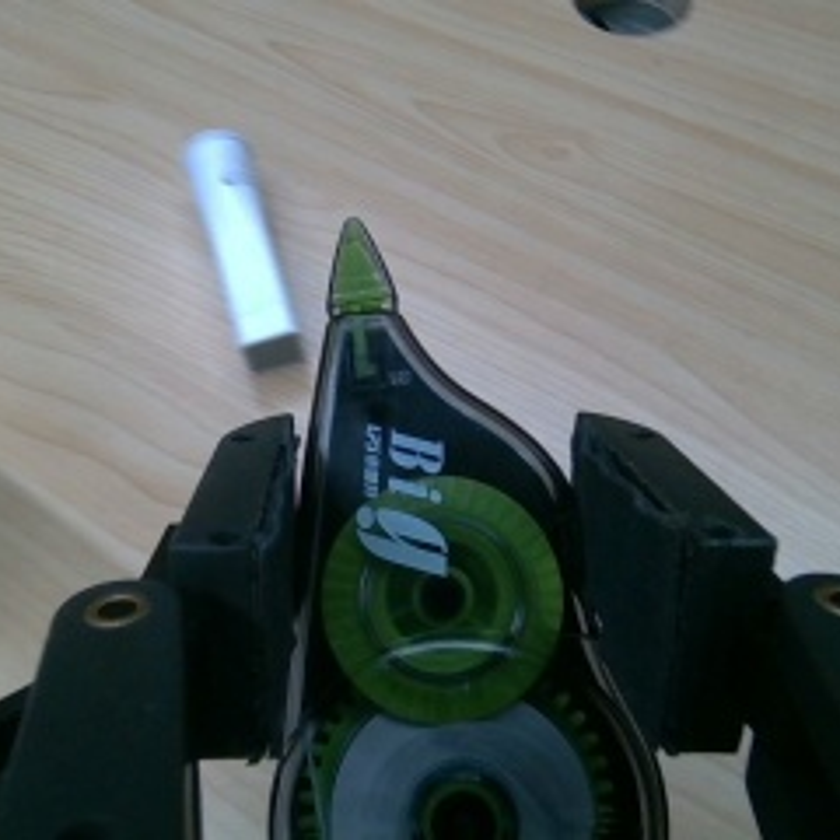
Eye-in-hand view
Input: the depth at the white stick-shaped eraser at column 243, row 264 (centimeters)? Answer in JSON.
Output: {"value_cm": 24.7}
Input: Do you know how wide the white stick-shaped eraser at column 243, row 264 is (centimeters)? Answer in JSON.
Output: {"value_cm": 1.9}
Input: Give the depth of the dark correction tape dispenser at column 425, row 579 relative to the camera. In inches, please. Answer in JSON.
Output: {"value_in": 3.5}
